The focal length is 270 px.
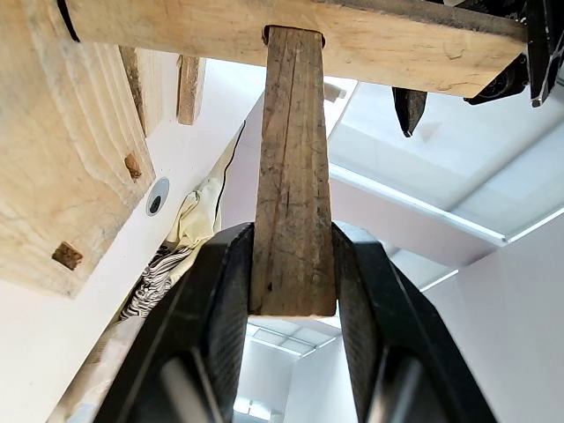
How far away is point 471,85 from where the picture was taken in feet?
0.494

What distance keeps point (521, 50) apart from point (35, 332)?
1.308ft

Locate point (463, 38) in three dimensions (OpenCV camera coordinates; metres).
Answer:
(0.083, -0.086, 0.125)

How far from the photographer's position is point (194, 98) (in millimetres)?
320

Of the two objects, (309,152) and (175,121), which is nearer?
(309,152)

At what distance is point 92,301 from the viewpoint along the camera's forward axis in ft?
1.043

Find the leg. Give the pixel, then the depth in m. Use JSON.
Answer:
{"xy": [291, 32], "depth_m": 0.124}

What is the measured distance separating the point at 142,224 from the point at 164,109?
15.7cm

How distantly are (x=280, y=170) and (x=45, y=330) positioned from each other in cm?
29.1

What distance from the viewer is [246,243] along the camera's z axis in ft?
0.282

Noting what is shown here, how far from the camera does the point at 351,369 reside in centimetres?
7.3

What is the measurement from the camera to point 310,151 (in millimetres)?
108

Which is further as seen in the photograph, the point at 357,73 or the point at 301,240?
the point at 357,73

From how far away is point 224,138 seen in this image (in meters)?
0.638

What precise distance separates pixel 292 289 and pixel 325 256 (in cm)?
1.6

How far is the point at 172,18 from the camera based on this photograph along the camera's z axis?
4.62 inches

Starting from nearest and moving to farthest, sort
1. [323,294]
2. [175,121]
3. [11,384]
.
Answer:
1. [323,294]
2. [11,384]
3. [175,121]

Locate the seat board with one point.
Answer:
(79,132)

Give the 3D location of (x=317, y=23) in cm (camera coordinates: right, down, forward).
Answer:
(1.4, -9.0, 12.1)
